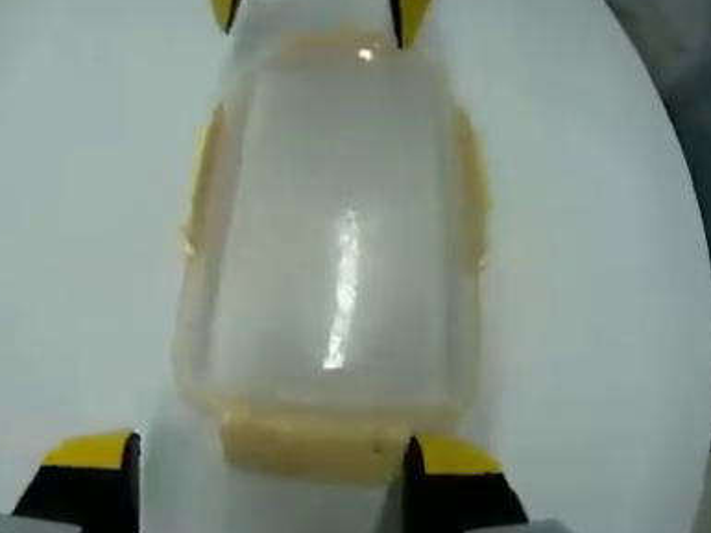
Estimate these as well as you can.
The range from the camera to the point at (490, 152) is 6.7 inches.
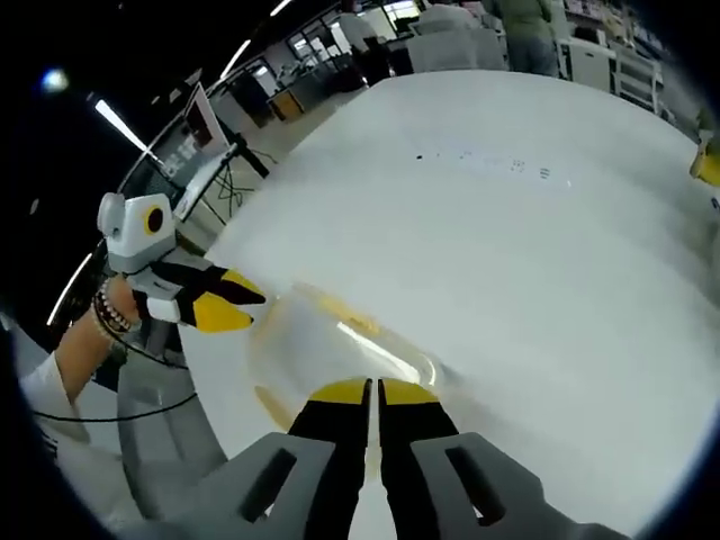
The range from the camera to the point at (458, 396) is 7.2 inches.
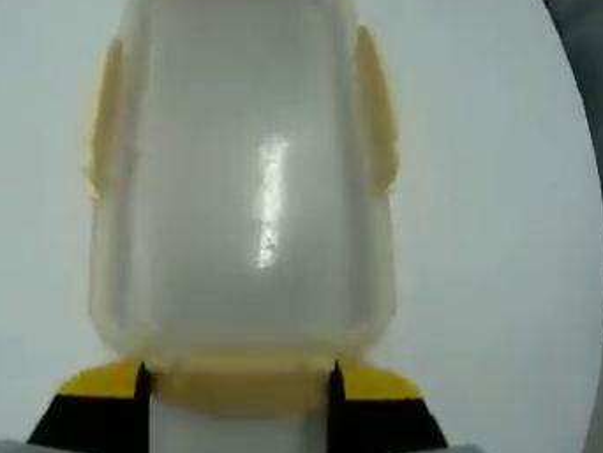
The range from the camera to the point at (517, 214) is 6.7 inches.
